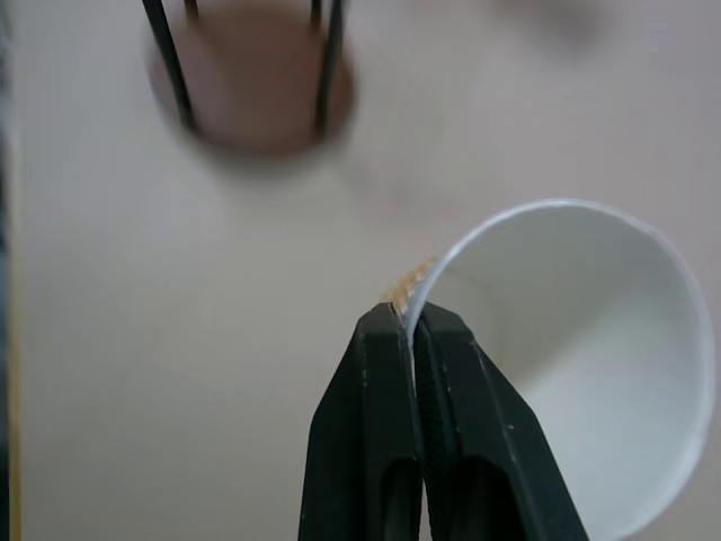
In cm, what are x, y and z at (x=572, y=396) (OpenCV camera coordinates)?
(5.9, 3.4, 12.0)

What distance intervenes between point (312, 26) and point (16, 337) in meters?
0.21

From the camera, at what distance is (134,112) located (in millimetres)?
223

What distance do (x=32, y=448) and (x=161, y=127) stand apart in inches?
6.16

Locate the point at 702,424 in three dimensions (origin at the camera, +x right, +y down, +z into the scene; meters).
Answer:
(0.073, 0.032, 0.092)

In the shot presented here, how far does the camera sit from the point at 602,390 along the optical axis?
0.359 ft

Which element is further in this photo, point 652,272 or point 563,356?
point 563,356

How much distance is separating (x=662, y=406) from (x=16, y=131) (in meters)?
0.27

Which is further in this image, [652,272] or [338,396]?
[652,272]

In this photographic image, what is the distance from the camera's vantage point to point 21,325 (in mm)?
192

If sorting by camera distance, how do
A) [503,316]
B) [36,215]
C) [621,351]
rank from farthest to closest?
[36,215]
[503,316]
[621,351]

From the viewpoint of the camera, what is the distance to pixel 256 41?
23.9 cm

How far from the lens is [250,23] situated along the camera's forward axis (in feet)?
0.79

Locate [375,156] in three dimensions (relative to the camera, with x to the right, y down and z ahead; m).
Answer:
(0.012, -0.063, 0.245)

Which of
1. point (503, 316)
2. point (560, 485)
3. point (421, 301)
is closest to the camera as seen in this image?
point (560, 485)

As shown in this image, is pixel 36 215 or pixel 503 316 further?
pixel 36 215

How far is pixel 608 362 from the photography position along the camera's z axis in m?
0.11

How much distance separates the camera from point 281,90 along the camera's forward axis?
235mm

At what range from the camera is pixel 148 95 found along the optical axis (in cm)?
22.7

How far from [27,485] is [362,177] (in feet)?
0.67

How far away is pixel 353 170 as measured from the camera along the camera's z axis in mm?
240

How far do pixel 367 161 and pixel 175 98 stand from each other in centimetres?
10.5

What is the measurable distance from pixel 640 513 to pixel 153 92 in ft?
0.83
